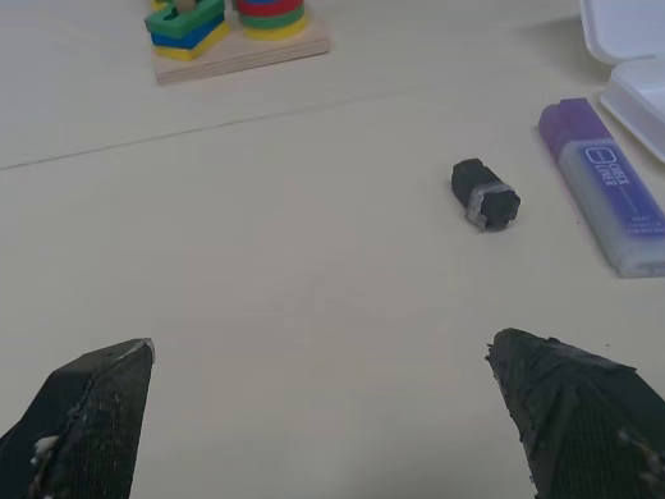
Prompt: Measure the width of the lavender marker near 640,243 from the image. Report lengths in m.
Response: Around 0.028 m, I'd say.

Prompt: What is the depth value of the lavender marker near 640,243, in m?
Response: It's 0.205 m away.

